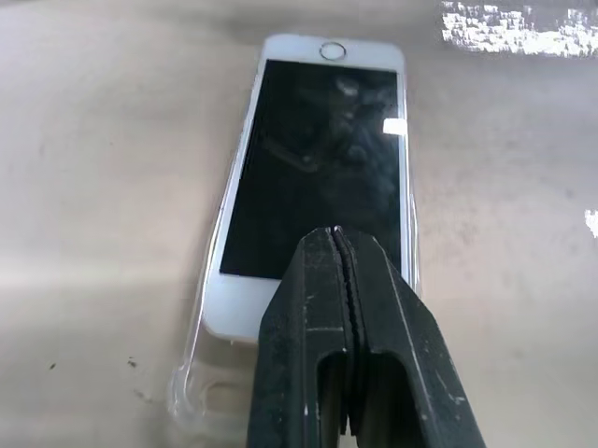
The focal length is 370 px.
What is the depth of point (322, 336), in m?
0.059
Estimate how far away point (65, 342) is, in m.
0.091
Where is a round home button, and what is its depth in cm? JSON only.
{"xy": [333, 51], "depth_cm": 14.9}
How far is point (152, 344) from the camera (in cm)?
9.2
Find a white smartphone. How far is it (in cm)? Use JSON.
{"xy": [322, 158], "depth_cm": 12.3}
